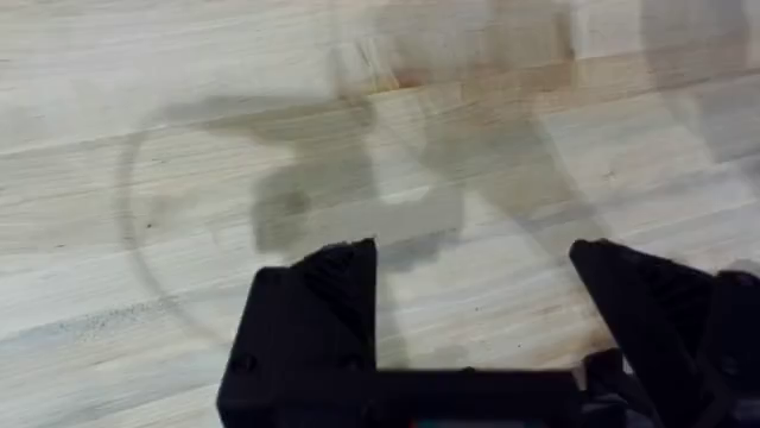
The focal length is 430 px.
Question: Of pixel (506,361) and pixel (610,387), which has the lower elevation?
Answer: Pixel (506,361) is lower.

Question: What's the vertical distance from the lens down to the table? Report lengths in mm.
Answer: The camera is at 390 millimetres.

